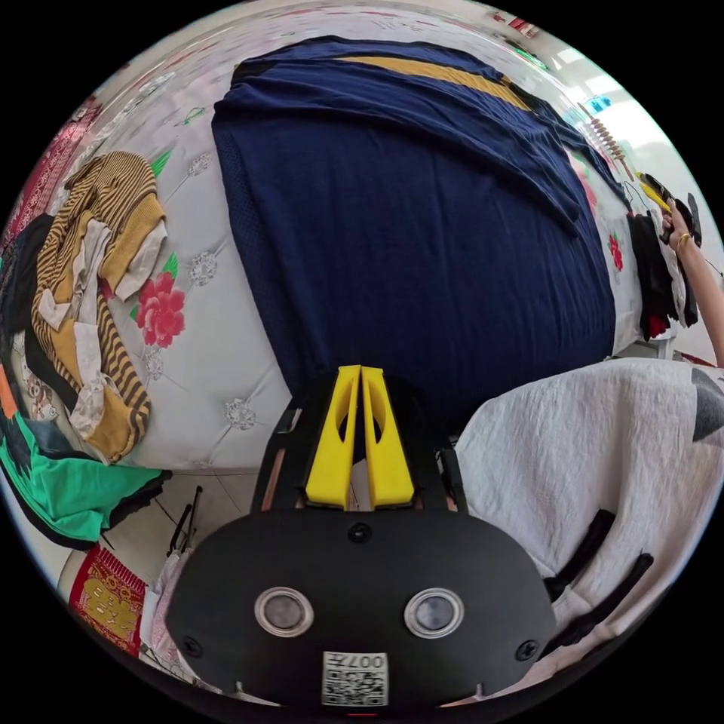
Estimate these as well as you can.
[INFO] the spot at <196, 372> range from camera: 15.2 centimeters
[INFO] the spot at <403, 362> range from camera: 16.8 centimeters
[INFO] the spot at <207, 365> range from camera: 15.2 centimeters
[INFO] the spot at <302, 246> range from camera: 14.0 centimeters
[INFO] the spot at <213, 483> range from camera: 101.1 centimeters
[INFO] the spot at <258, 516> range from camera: 4.7 centimeters
